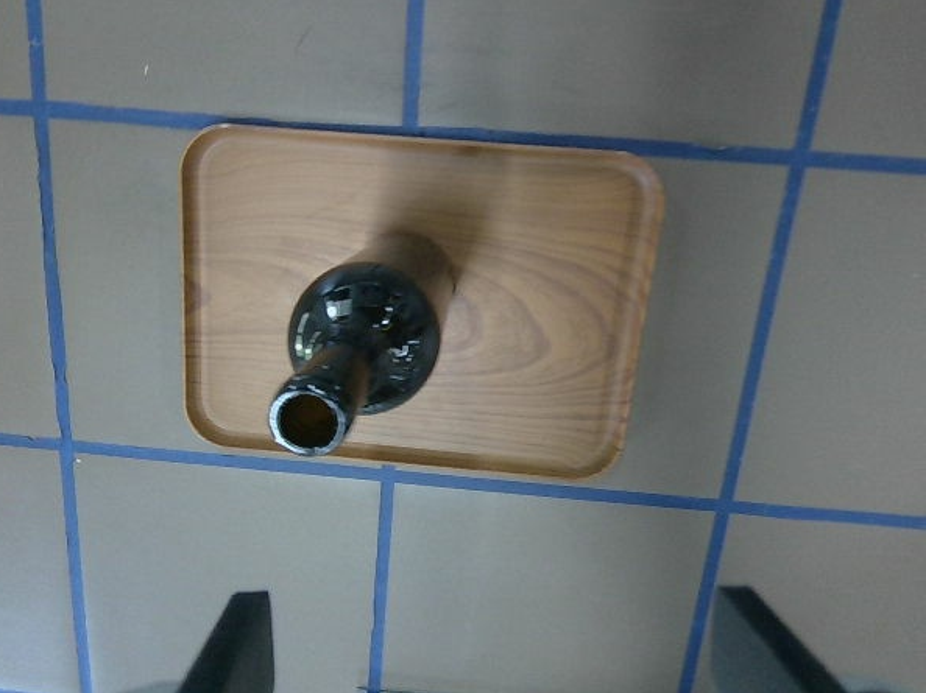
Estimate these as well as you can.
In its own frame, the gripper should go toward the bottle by 1.6 inches to the left and 2.0 inches up.
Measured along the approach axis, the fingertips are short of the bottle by 6.2 inches.
